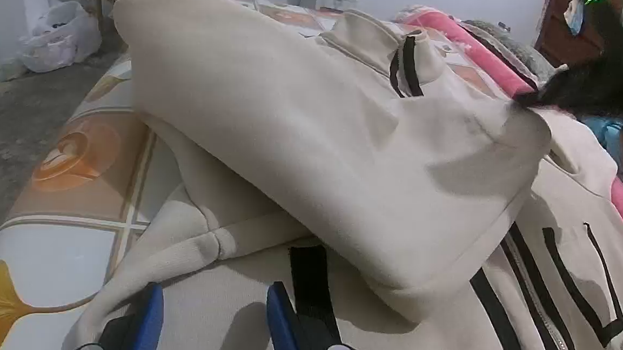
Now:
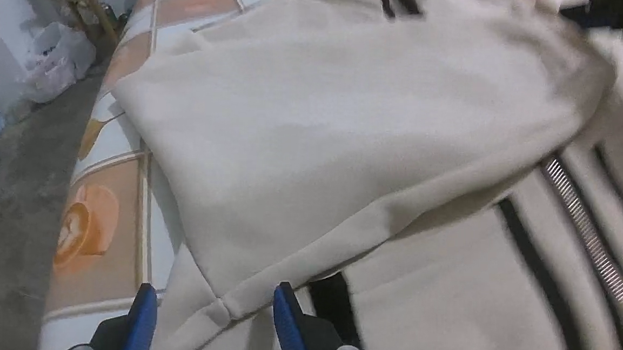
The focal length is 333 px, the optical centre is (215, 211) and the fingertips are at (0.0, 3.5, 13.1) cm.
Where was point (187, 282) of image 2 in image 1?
[181, 213]
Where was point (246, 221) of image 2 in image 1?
[246, 179]
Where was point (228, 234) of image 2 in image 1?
[229, 181]
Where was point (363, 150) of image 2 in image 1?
[339, 170]
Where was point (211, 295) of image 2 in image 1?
[204, 227]
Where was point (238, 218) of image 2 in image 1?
[238, 175]
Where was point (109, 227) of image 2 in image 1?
[106, 158]
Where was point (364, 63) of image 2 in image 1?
[366, 108]
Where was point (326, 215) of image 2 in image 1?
[308, 203]
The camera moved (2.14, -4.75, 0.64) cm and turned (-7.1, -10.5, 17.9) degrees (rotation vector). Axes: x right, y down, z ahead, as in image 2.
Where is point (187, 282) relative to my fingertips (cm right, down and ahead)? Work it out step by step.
In image 1: (181, 213)
Lens distortion: small
Without the rotation = (181, 213) rotated by (7.1, 10.5, -17.9) degrees = (237, 173)
Shift in y = 173 - 282 = -109 px
Pixels from centre = 173 - 211 = -38 px
Depth = (focal length * move down - pixels from centre * move ahead) / shift = (333 * (-4.75) - (-38) * 0.64) / (-109) = (-1581.75 - (-24.32)) / (-109) = -1557.43 / (-109) = 14.3 cm
Right of the camera = (x - centre x) * depth / focal length = (187 - 215) * 14.3 / 333 = -1.2 cm
Down from the camera = (y - centre y) * depth / focal length = (282 - 211) * 14.3 / 333 = 3.0 cm
Offset = (right, down, depth) - fingertips = (-1.2, 3.0, 14.3) - (0.0, 3.5, 13.1) = (-1.2, -0.5, 1.2) cm
Is that point where the fingertips would close? maybe
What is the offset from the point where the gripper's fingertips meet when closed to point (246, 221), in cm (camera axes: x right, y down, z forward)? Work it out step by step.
In image 1: (246, 179)
Lens distortion: small
Without the rotation = (246, 179) rotated by (7.1, 10.5, -17.9) degrees = (291, 117)
Shift in y = 117 - 221 = -104 px
Pixels from centre = 117 - 211 = -94 px
Depth = (focal length * move down - pixels from centre * move ahead) / shift = (333 * (-4.75) - (-94) * 0.64) / (-104) = (-1581.75 - (-60.16)) / (-104) = -1521.59 / (-104) = 14.6 cm
Right of the camera = (x - centre x) * depth / focal length = (246 - 215) * 14.6 / 333 = 1.4 cm
Down from the camera = (y - centre y) * depth / focal length = (221 - 211) * 14.6 / 333 = 0.4 cm
Offset = (right, down, depth) - fingertips = (1.4, 0.4, 14.6) - (0.0, 3.5, 13.1) = (1.4, -3.1, 1.5) cm
Is that point where the fingertips would close? no
